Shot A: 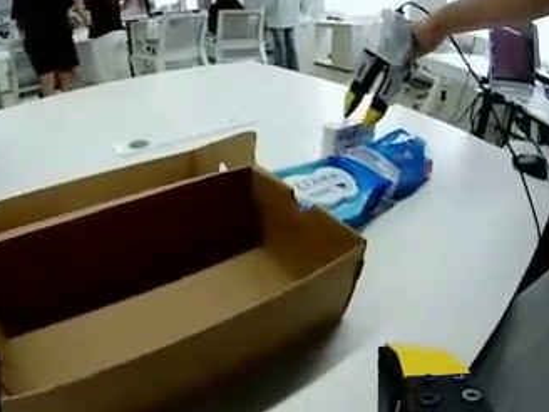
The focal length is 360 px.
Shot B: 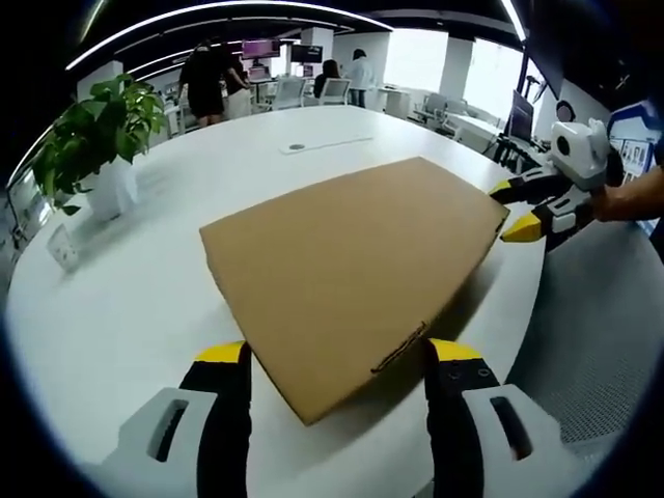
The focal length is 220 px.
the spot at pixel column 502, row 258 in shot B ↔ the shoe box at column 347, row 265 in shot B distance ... 30.5 centimetres
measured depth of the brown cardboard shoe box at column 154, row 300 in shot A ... 30.9 centimetres
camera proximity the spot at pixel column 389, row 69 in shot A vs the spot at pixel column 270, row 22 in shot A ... the spot at pixel column 389, row 69 in shot A
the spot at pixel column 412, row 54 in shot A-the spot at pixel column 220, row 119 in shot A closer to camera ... the spot at pixel column 412, row 54 in shot A
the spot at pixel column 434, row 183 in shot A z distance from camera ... 55.0 centimetres
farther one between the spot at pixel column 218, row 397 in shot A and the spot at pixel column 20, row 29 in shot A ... the spot at pixel column 20, row 29 in shot A
